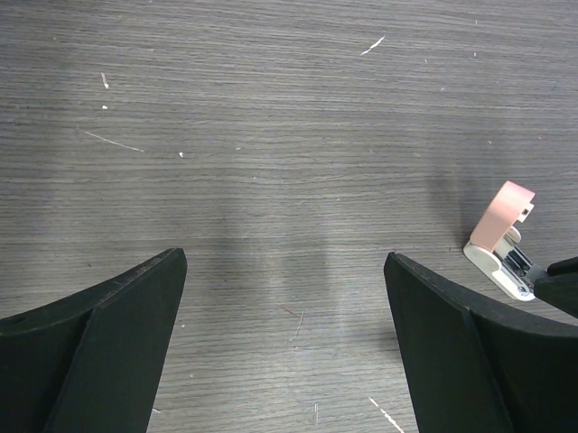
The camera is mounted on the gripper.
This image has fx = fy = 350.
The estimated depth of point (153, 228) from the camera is 21.9 centimetres.
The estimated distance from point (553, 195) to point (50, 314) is 32.2 centimetres.
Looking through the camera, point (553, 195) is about 26.9 centimetres away.
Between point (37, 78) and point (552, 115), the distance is 37.0 centimetres.
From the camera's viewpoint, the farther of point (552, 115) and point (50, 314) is point (552, 115).
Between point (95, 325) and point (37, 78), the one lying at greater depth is point (37, 78).
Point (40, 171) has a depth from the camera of 21.2 centimetres.
